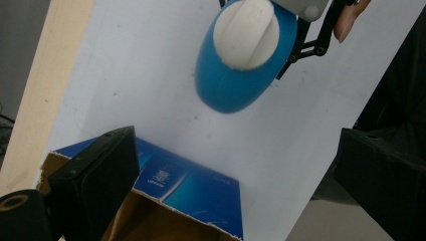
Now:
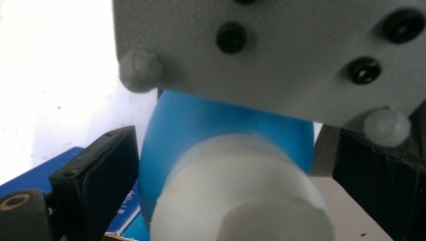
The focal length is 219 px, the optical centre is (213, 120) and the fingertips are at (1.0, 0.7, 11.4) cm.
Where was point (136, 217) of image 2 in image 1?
[176, 189]
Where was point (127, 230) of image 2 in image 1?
[167, 200]
